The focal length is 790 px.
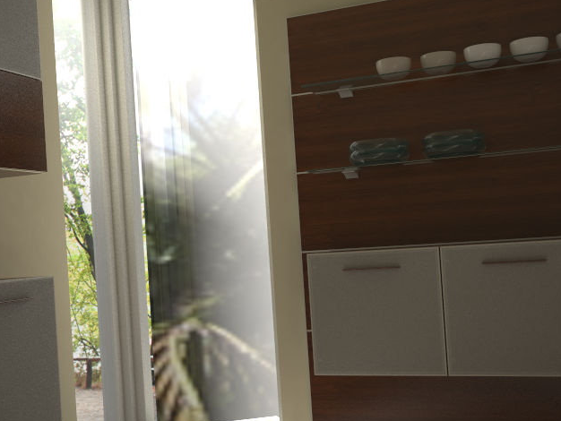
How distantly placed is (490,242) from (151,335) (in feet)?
6.62

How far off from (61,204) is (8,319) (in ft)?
3.42

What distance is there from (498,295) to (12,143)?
6.93 ft

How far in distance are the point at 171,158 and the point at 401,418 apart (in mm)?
1907

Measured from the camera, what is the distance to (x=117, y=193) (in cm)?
459

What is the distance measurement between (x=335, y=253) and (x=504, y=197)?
0.83 metres

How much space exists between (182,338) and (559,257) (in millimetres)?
2149

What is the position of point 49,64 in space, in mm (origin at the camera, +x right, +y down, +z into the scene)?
(-1164, -738, 3992)

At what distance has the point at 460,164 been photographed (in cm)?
381

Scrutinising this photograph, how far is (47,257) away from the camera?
385 cm

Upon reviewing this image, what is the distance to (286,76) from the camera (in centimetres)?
418

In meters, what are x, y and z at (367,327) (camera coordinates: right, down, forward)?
(0.40, 0.53, 3.61)

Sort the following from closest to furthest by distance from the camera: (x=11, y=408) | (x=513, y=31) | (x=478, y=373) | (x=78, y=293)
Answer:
(x=11, y=408) < (x=478, y=373) < (x=513, y=31) < (x=78, y=293)

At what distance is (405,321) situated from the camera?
3.55 metres

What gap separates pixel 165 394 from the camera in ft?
14.9

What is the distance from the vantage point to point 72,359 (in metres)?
3.97

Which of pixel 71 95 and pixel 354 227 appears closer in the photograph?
pixel 354 227

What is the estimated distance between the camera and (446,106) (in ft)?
12.6

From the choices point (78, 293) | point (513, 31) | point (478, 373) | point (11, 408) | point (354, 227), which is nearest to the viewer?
point (11, 408)

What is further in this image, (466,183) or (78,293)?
(78,293)

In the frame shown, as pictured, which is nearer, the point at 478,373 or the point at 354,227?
the point at 478,373

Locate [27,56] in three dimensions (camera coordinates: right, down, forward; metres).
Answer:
(-1.05, -0.64, 3.29)

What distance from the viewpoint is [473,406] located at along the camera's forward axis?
377 centimetres
